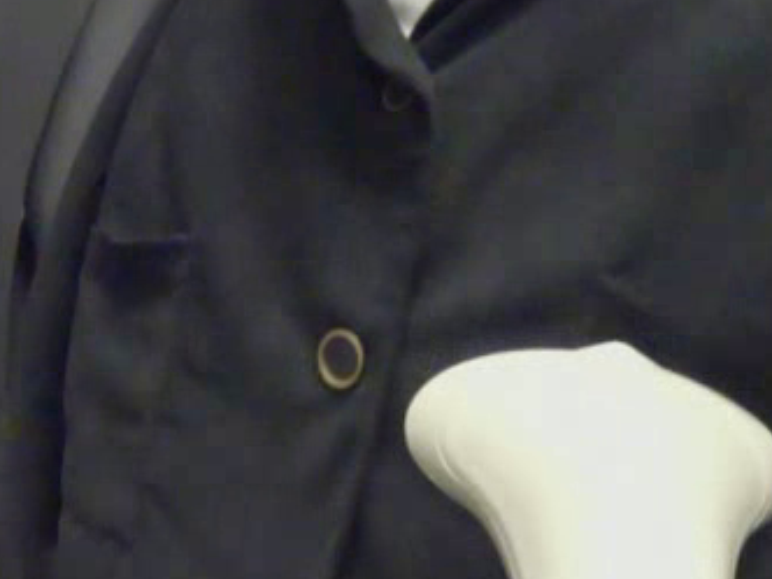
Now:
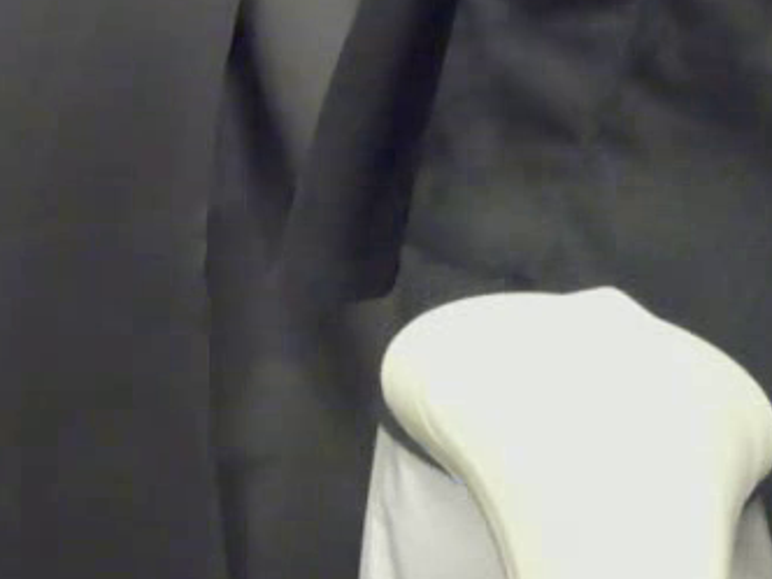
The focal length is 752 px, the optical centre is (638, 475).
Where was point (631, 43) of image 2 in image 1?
[175, 333]
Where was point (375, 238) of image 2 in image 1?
[57, 491]
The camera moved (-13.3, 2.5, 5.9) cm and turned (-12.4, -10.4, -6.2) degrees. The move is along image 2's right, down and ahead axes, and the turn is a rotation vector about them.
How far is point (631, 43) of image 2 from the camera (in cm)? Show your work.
In image 1: (175, 333)
Lens distortion: too large to triangulate
Depth by eye ~ 21.9 cm
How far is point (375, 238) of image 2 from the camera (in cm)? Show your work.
In image 1: (57, 491)
Lens distortion: too large to triangulate
Depth by eye ~ 29.8 cm
